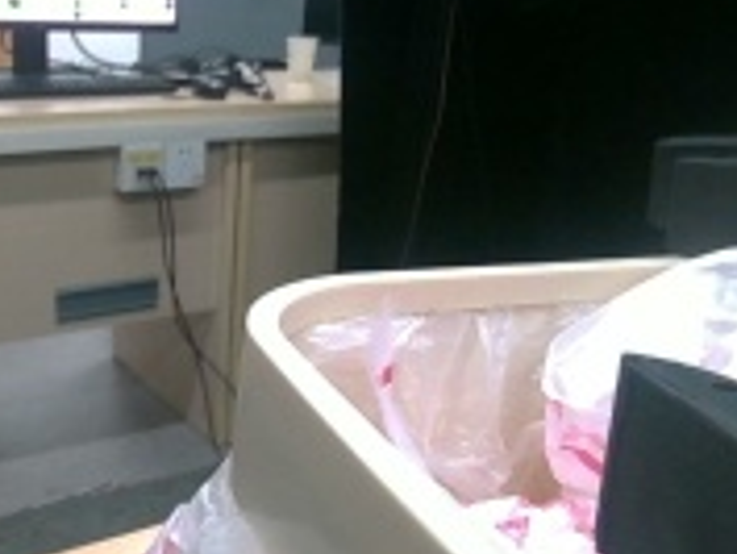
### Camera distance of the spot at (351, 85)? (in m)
1.516 m

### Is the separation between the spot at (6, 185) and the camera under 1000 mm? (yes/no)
No

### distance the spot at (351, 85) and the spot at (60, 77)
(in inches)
24.3 in

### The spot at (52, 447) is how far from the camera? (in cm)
177.4 cm

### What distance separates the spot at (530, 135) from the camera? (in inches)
63.3 in

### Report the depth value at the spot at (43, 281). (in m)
1.526 m

